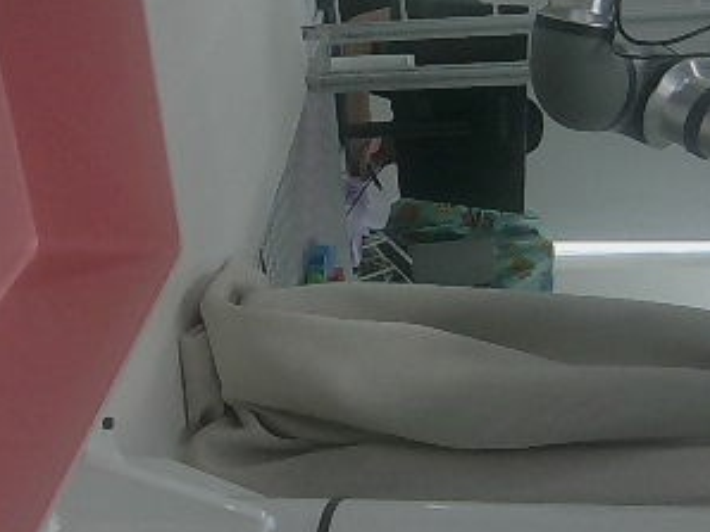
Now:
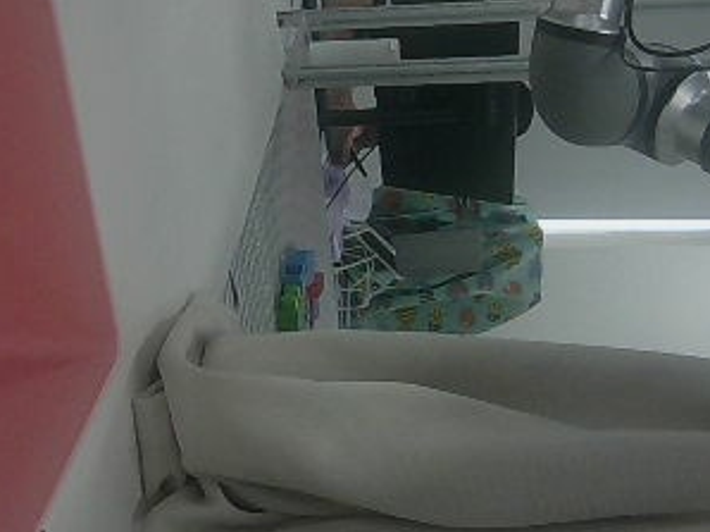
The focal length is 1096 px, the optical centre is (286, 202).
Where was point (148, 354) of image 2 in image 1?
[192, 300]
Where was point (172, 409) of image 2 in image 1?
[213, 344]
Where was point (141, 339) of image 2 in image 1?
[185, 289]
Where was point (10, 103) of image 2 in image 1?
[101, 40]
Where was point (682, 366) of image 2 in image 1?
[664, 312]
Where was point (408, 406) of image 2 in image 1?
[420, 343]
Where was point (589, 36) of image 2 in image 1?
[582, 29]
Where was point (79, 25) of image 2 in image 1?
hidden
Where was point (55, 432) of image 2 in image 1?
[135, 302]
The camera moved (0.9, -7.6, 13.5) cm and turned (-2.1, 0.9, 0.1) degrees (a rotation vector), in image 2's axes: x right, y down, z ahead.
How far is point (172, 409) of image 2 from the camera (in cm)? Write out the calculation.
Same point in image 1: (213, 344)
Lens distortion: small
With the camera's turn undone = (213, 344) rotated by (2.1, -0.9, -0.1) degrees = (196, 304)
Parallax in y = 304 - 409 = -105 px
Pixels from centre = 304 - 202 = 102 px
Depth = (focal length * move down - pixels from centre * move ahead) / parallax = (1096 * (-7.6) - 102 * 13.5) / (-105) = (-8329.6 - 1377) / (-105) = -9706.6 / (-105) = 92.4 cm
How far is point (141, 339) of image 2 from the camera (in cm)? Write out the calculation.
Same point in image 1: (185, 289)
Lens distortion: small
With the camera's turn undone = (185, 289) rotated by (2.1, -0.9, -0.1) degrees = (168, 249)
Parallax in y = 249 - 339 = -90 px
Pixels from centre = 249 - 202 = 47 px
Depth = (focal length * move down - pixels from centre * move ahead) / parallax = (1096 * (-7.6) - 47 * 13.5) / (-90) = (-8329.6 - 634.5) / (-90) = -8964.1 / (-90) = 99.6 cm
